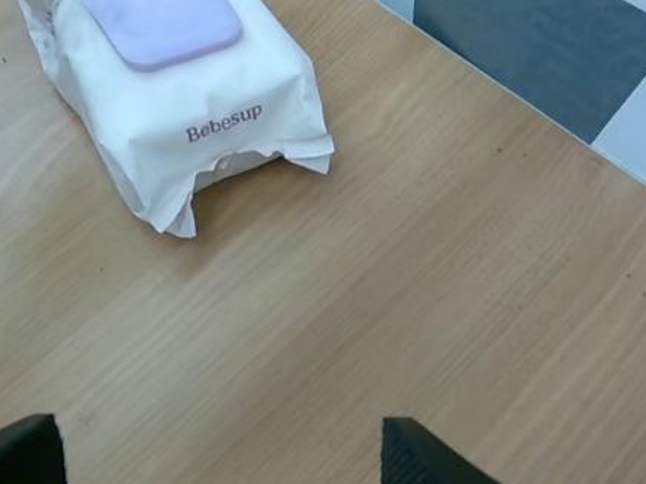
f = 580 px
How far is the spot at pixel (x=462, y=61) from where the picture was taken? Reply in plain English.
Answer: Approximately 40.0 centimeters.
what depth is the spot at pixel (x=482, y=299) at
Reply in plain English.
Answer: Somewhere near 31.9 centimeters.
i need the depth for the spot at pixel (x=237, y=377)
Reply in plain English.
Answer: Its depth is about 29.0 centimeters.
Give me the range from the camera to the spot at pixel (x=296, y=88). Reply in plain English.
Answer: Maybe 31.2 centimeters.
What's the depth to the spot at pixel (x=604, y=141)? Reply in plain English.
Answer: I'd estimate 36.6 centimeters.
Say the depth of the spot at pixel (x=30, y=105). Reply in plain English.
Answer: Somewhere near 36.5 centimeters.
